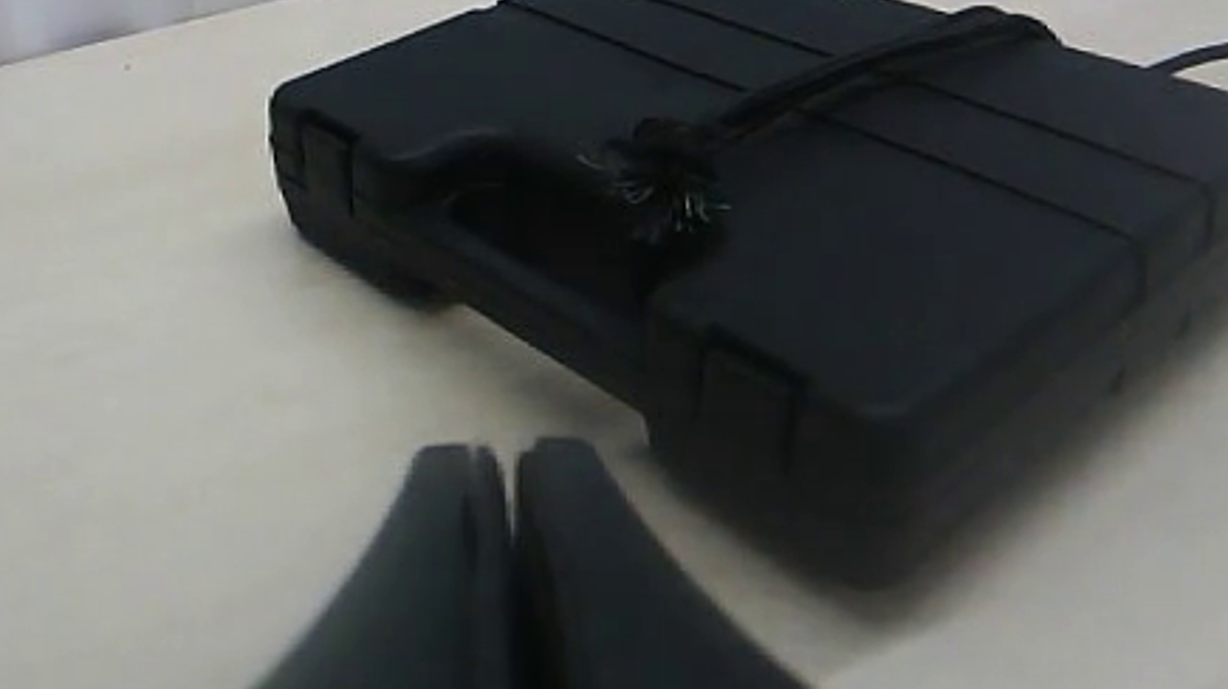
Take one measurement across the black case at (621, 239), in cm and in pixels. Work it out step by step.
Real size ≈ 29.4 cm
Opposite edges: (283, 196), (1205, 314)
Apparent size = √((1205 − 283)² + (314 − 196)²) = 930 px
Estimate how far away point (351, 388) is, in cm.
43.5
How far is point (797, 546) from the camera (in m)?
0.36
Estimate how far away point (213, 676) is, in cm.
34.5
